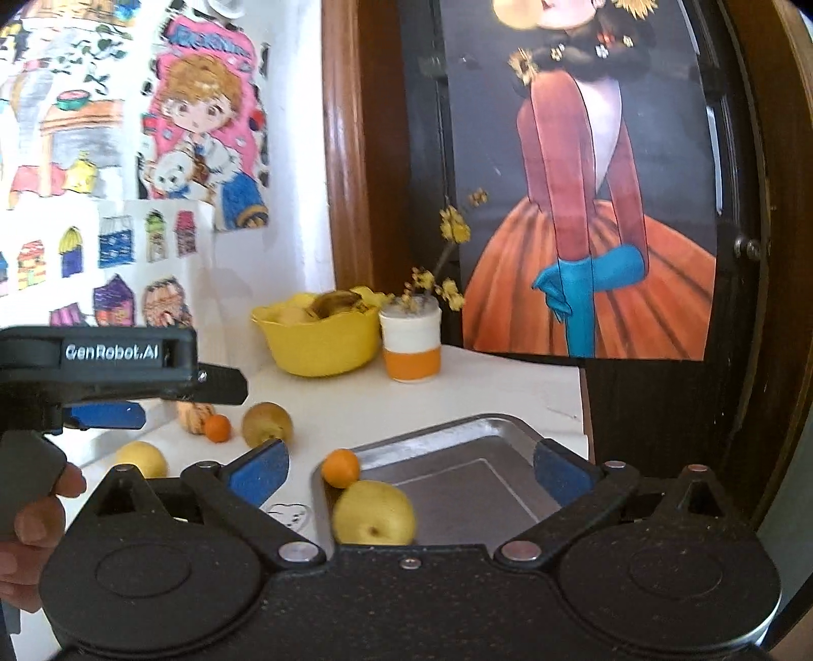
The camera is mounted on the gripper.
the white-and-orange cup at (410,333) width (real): 7.6 centimeters
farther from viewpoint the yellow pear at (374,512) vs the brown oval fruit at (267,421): The brown oval fruit
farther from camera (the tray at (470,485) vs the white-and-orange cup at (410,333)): The white-and-orange cup
